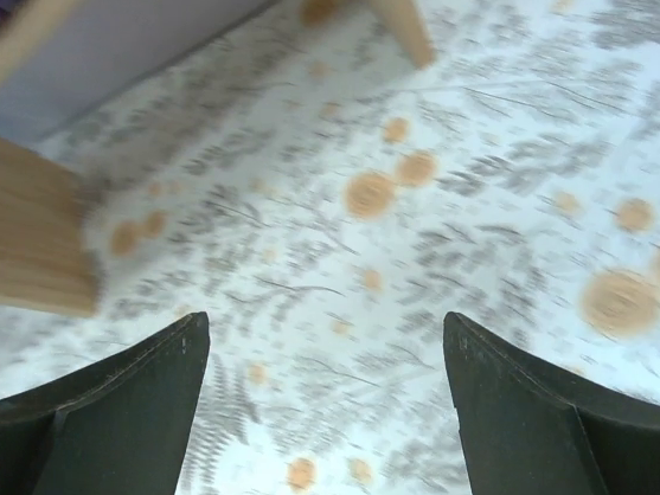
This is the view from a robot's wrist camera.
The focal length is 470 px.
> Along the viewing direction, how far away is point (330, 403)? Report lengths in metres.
It's roughly 0.326 metres from the lens.
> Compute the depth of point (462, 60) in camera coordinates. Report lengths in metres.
Somewhere near 0.357 metres.
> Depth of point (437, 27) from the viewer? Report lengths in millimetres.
Depth: 375 millimetres.
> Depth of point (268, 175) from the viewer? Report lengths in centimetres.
I'd estimate 40.7 centimetres.
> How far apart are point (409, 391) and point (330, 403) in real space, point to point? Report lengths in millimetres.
Estimated: 59 millimetres.
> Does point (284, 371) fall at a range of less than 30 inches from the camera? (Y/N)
Y
